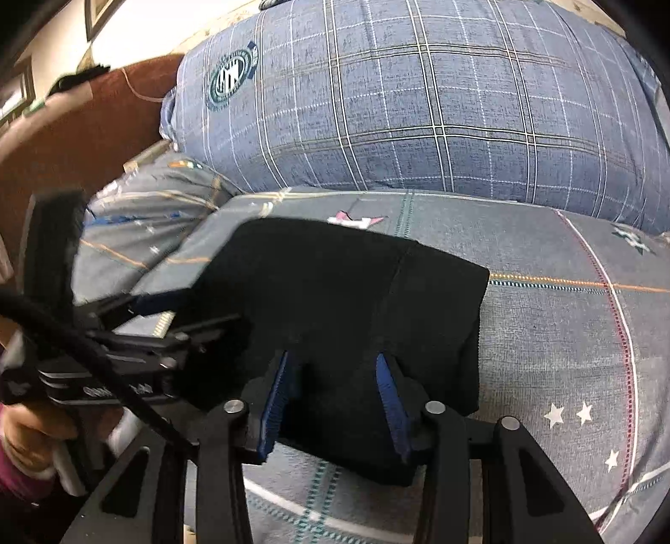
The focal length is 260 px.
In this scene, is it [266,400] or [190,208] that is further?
[190,208]

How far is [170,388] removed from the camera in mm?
89

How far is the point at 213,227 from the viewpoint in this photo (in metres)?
0.43

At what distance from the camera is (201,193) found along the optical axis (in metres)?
0.48

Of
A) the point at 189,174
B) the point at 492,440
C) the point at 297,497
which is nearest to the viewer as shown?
the point at 492,440

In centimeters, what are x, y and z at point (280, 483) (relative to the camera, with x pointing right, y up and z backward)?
(-3.5, -13.5, -12.3)

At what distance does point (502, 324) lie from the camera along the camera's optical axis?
16.5 centimetres

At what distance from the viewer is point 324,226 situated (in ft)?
0.62

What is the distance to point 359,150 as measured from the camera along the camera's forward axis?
0.41 metres

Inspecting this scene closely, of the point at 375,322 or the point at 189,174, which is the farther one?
the point at 189,174

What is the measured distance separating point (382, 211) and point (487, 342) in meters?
0.22

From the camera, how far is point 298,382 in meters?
0.13

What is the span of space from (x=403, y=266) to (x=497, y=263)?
12.9 cm

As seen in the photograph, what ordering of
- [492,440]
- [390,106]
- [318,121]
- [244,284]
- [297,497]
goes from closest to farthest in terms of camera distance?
[492,440], [297,497], [244,284], [390,106], [318,121]

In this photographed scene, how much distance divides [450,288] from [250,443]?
124 mm

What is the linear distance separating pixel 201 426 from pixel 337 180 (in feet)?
1.50

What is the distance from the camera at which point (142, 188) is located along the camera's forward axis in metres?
0.42

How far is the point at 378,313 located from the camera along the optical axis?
142mm

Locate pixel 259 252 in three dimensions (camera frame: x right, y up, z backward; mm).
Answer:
(-57, 15, -191)

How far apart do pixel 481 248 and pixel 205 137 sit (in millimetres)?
589

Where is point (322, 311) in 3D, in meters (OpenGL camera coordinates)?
(-0.007, -0.023, -0.153)

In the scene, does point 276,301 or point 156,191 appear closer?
point 276,301

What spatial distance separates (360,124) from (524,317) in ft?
1.23
